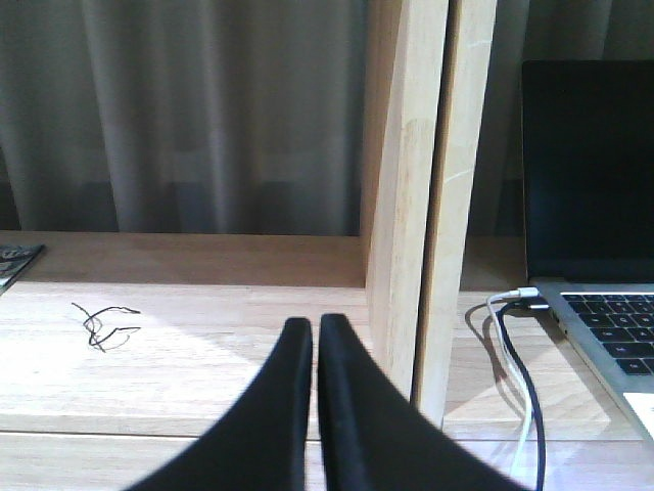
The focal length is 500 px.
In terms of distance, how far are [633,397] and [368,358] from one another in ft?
1.083

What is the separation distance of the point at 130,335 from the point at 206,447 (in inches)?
14.98

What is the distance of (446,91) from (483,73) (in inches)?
0.77

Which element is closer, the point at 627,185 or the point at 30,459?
the point at 30,459

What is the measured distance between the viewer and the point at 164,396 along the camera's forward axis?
352 millimetres

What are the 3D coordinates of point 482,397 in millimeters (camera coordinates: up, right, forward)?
(-121, 118, 358)

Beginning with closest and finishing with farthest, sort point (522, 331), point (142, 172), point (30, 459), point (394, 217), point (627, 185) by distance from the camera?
point (394, 217)
point (30, 459)
point (522, 331)
point (627, 185)
point (142, 172)

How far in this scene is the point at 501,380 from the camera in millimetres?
373

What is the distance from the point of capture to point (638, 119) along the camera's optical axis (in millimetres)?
496

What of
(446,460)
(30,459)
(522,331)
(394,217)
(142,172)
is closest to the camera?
(446,460)

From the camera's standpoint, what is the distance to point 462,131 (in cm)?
26.4

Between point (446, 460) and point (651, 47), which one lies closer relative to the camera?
point (446, 460)

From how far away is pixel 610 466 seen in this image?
34.9 centimetres

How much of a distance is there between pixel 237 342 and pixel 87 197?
0.386 metres

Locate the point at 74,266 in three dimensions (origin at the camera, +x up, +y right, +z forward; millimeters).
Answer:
(-43, -251, 533)

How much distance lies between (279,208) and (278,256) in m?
0.135

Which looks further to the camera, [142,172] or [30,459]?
[142,172]

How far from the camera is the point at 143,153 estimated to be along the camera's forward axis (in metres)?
0.646

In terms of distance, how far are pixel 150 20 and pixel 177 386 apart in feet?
1.401

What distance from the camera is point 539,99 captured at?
500 millimetres

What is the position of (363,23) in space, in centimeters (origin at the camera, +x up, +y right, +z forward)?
(23.4, 5.6, 58.9)

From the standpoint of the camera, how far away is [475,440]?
1.128ft

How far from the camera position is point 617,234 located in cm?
49.2
